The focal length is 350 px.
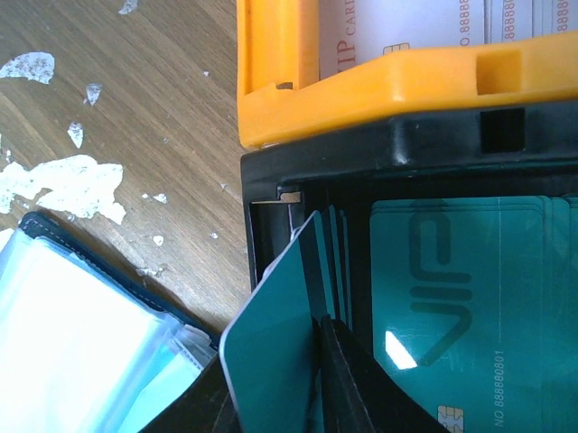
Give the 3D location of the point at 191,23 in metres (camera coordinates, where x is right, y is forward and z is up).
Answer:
(-0.040, 0.142, 0.079)

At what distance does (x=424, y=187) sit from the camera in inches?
4.87

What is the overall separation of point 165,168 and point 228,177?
2.7 cm

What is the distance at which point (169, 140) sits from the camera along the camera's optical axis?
0.147 meters

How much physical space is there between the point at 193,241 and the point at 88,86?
0.264 feet

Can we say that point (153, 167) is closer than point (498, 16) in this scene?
No

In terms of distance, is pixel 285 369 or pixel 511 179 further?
pixel 511 179

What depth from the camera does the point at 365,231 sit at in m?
0.124

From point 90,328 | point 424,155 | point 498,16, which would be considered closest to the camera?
point 424,155

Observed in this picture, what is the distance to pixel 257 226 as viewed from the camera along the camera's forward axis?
0.105 metres

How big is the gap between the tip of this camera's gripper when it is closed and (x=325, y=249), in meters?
0.027

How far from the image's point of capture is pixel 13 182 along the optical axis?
0.157 metres

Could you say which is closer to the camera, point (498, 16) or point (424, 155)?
point (424, 155)

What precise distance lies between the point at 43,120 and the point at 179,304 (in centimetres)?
10.0

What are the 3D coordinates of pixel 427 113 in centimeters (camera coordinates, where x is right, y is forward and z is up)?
(2.3, 6.0, 1.8)

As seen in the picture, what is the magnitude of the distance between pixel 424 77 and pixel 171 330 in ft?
0.424

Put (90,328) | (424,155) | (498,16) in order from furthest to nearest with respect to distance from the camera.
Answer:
(90,328), (498,16), (424,155)

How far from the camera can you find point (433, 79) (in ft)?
0.198

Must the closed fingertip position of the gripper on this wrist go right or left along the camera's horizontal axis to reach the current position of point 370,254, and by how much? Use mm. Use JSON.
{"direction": "right", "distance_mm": 28}

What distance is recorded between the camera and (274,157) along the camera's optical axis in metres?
0.089

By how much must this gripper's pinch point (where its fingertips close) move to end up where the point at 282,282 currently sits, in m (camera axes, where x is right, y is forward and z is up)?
(-0.002, -0.017, 0.018)

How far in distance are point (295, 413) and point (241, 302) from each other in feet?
0.234

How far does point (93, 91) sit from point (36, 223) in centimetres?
6.3

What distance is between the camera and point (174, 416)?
0.174ft

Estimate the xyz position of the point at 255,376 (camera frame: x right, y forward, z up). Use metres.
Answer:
(-0.007, 0.067, -0.030)

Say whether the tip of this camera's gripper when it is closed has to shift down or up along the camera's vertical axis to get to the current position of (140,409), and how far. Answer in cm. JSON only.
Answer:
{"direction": "down", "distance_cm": 4.6}

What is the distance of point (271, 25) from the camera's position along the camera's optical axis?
95 mm
